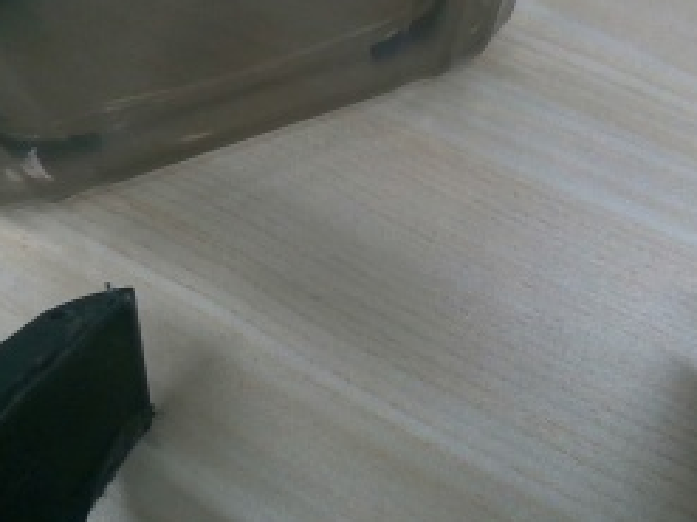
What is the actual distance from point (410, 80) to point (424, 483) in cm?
8.1

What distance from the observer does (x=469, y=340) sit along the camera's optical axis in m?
0.10

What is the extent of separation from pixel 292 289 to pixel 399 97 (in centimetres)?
4.8

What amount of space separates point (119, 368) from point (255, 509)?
0.03m

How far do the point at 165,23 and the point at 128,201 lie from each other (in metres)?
0.05

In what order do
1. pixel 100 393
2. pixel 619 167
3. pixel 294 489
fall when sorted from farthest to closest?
pixel 619 167 → pixel 294 489 → pixel 100 393

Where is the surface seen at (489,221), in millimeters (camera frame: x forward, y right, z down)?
(113, 26, -7)

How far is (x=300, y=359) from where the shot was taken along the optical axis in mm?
103

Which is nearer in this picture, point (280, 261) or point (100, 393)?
point (100, 393)

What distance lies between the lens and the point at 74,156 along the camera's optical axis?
0.400 feet

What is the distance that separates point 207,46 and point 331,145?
0.04 meters

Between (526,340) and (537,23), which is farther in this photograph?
(537,23)

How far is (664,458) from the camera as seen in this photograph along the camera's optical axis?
0.300 feet

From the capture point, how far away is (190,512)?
0.305 feet

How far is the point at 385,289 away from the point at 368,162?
28 mm

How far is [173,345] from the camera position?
106 mm

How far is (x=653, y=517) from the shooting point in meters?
0.09

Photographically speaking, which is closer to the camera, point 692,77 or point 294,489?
point 294,489

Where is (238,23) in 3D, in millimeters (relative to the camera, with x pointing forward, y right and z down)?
(138, -24, -53)

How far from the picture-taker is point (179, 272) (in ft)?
0.37

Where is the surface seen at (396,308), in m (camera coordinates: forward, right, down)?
(0.106, 0.008, 0.008)

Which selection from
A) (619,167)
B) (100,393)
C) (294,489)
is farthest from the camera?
(619,167)

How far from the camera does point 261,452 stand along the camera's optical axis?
96 mm
